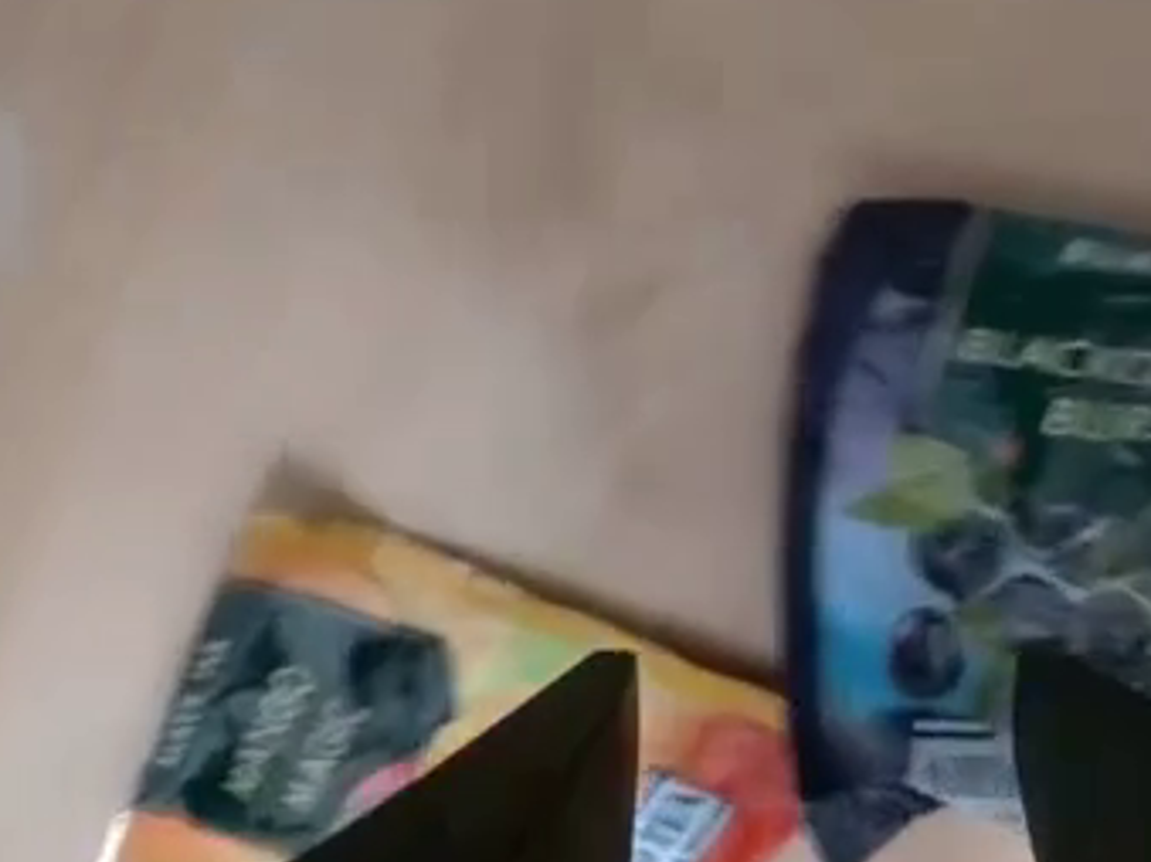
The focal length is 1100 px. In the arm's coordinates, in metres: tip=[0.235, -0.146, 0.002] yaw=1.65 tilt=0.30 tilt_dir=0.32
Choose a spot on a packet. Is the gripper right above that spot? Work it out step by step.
Packet: at (1118, 408)
Spot straight below the gripper: (818, 630)
Offset right in the picture ≈ 0.027 m
Offset up in the picture ≈ 0.026 m
Picture right, in the arm's axes = (cos(yaw), sin(yaw)) = (cos(1.65), sin(1.65)) = (-0.079, 0.997)
Picture up, in the arm's axes = (-sin(yaw), cos(yaw)) = (-0.997, -0.079)
Move = offset right * picture right + offset up * picture up = 0.027 * (-0.079, 0.997) + 0.026 * (-0.997, -0.079) = (-0.028, 0.025) m
Goal = tip + move = (0.235, -0.146) + (-0.028, 0.025) = (0.207, -0.121) m
Distance to move = sqrt((-0.028)^2 + 0.025^2) = 0.038 m
Lined up (within 0.02 m)? 0.038 >= 0.02, so no
